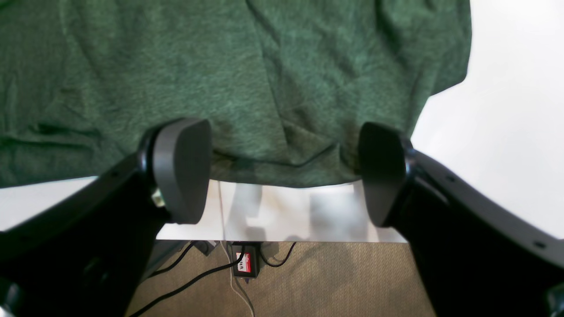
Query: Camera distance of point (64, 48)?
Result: About 17.3cm
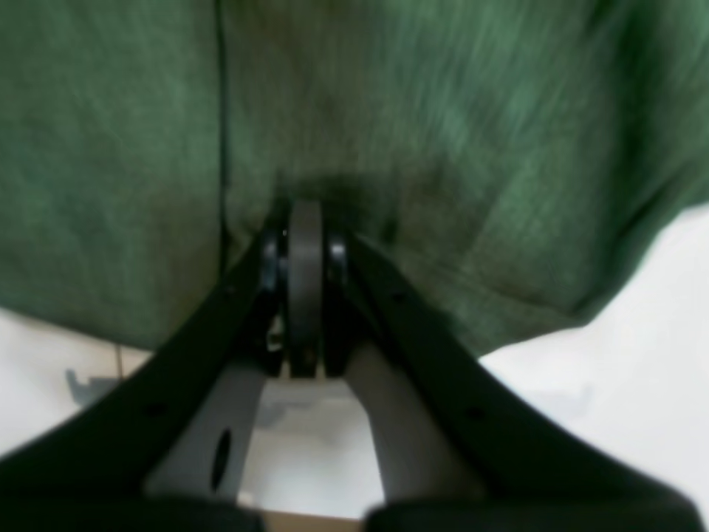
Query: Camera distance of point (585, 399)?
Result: About 14.5cm
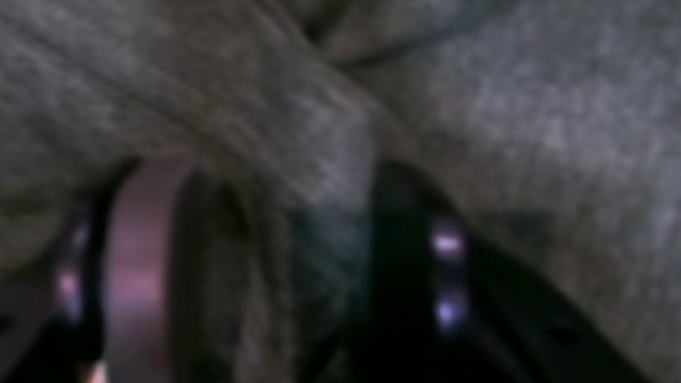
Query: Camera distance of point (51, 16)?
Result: About 10.5cm
